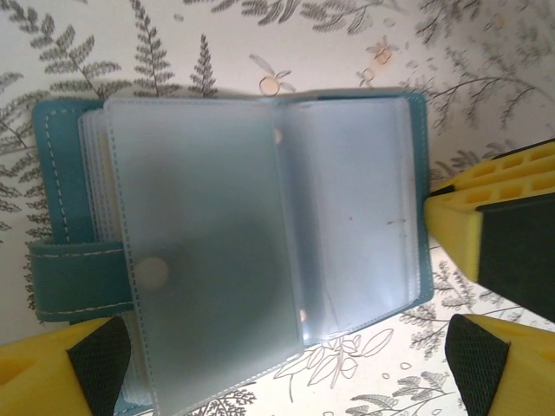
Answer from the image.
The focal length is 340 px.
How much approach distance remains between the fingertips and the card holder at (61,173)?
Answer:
0.026 metres ahead.
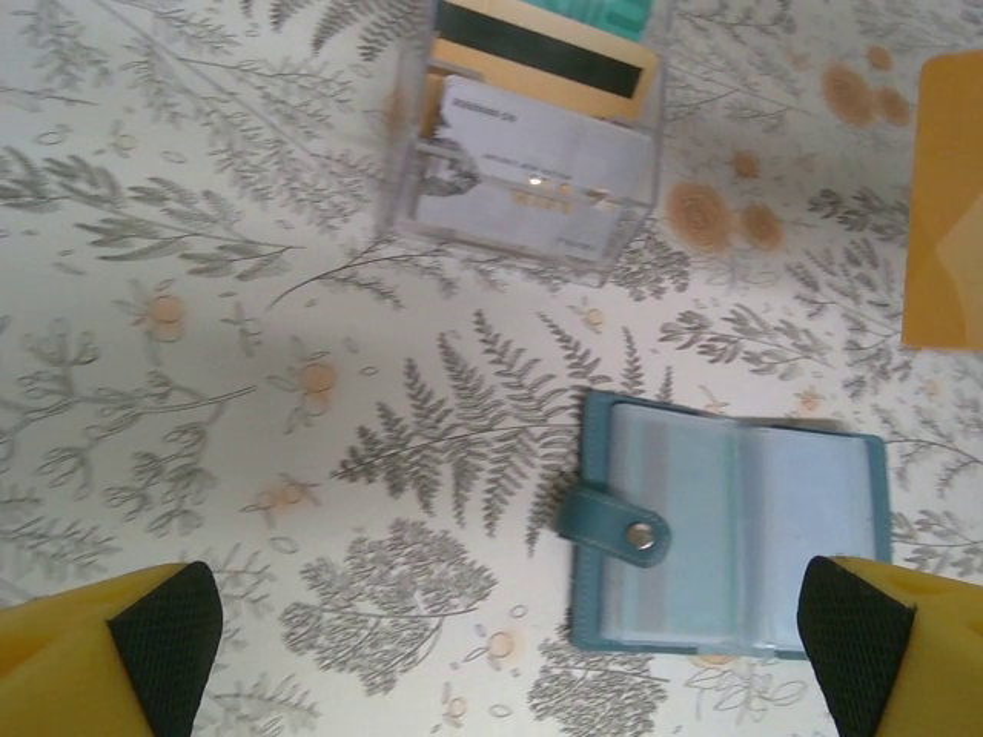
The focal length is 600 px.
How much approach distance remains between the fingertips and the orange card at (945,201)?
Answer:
0.105 metres ahead.
